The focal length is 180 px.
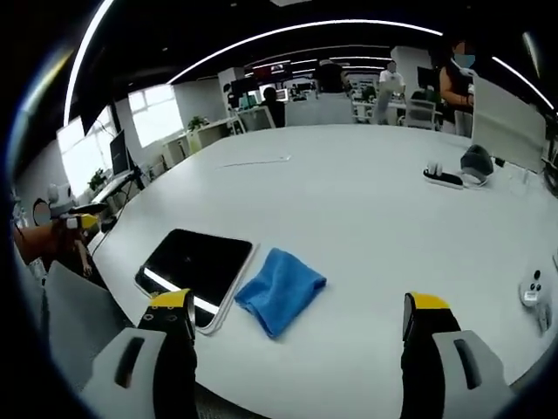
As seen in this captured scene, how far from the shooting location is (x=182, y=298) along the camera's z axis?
0.090 metres

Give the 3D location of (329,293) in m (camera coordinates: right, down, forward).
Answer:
(0.050, 0.097, 0.202)

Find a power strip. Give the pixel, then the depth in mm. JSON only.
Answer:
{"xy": [443, 178], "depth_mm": 324}

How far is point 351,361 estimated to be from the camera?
0.130m

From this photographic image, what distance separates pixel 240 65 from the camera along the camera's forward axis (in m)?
4.264

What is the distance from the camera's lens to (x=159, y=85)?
3276mm

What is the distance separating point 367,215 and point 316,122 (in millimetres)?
1012

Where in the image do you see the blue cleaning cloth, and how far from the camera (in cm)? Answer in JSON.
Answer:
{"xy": [280, 291], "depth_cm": 19.6}

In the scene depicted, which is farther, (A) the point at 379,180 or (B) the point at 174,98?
(B) the point at 174,98

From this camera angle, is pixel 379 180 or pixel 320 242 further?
pixel 379 180

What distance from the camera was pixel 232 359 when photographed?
148mm

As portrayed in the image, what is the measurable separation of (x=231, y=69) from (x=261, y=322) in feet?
20.499

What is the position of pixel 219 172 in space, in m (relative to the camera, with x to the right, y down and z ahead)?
(-0.244, -0.143, 0.611)

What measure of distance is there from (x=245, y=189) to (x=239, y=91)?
3.636m

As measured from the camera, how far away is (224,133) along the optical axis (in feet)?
13.403

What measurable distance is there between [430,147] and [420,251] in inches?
22.75

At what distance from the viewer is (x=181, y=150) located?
4.346 meters

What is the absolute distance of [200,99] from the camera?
14.728ft

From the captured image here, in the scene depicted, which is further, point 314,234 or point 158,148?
point 158,148

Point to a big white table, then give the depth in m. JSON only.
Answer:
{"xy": [367, 200], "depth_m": 0.333}

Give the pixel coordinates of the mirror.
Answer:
(195,265)
